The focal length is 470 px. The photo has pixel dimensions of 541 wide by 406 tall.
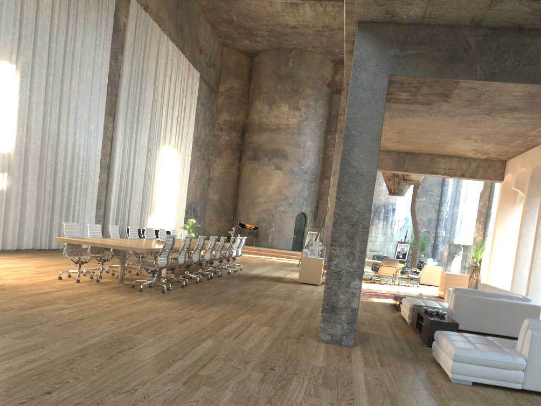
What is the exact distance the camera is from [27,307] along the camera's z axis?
18.9ft

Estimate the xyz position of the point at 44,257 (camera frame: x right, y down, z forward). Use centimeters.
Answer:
(-558, 134, 1164)

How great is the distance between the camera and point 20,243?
12.1 metres

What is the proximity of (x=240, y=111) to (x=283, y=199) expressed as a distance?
20.2 feet

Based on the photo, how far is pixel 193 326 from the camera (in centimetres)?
573

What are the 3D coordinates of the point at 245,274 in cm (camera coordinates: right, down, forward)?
(-69, 201, 1320)

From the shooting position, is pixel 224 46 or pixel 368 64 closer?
pixel 368 64

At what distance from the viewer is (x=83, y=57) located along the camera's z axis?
14.4 m

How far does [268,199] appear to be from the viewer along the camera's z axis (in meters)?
27.4

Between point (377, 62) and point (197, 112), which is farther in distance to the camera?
point (197, 112)

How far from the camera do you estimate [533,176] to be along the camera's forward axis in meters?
10.9

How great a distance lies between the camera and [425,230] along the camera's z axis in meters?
19.2

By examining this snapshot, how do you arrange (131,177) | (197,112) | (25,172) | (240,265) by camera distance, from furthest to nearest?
1. (197,112)
2. (131,177)
3. (240,265)
4. (25,172)

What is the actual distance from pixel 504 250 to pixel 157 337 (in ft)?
35.3

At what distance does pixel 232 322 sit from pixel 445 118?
6023mm

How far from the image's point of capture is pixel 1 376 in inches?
131

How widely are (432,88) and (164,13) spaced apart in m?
16.7

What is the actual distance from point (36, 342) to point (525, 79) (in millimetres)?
5851

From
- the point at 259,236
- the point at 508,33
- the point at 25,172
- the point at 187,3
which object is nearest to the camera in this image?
the point at 508,33

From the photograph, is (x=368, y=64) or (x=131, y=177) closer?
(x=368, y=64)

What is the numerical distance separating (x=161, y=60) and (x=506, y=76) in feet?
54.2

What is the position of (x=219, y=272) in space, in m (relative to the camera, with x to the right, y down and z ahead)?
(-1.29, 1.73, 11.72)

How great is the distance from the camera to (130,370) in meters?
3.78
